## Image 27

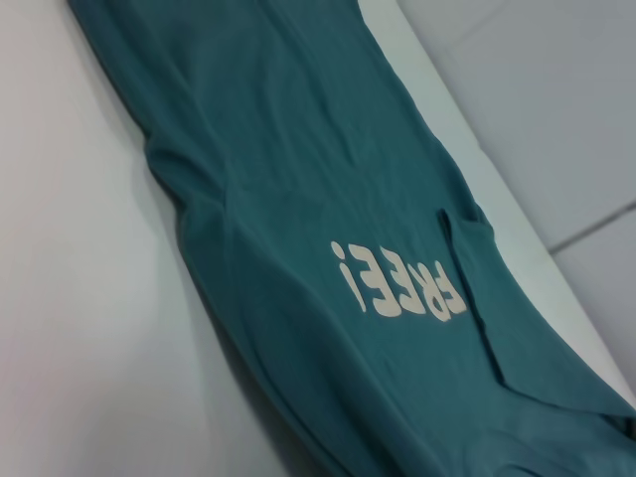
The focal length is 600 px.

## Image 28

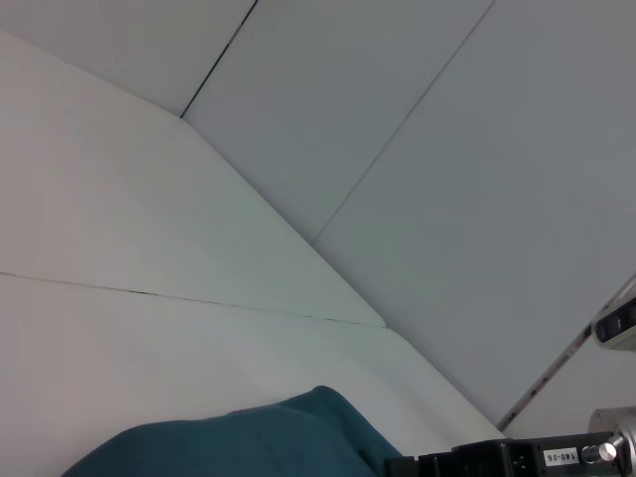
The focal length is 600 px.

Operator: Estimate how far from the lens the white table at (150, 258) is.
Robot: The white table at (150, 258) appears at a camera distance of 522 millimetres.
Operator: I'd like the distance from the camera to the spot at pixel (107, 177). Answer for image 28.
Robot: Measured from the camera, the spot at pixel (107, 177) is 627 millimetres away.
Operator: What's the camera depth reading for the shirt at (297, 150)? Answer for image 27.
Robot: Looking through the camera, the shirt at (297, 150) is about 406 millimetres away.
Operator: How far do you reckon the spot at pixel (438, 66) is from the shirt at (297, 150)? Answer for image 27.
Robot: The 3D distance between the spot at pixel (438, 66) and the shirt at (297, 150) comes to 701 millimetres.
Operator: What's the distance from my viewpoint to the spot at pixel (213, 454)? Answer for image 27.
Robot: The spot at pixel (213, 454) appears at a camera distance of 220 millimetres.
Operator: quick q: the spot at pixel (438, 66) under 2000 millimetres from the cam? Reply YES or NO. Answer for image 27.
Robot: YES.
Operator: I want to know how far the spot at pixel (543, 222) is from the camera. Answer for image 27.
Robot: Relative to the camera, the spot at pixel (543, 222) sits at a depth of 906 millimetres.
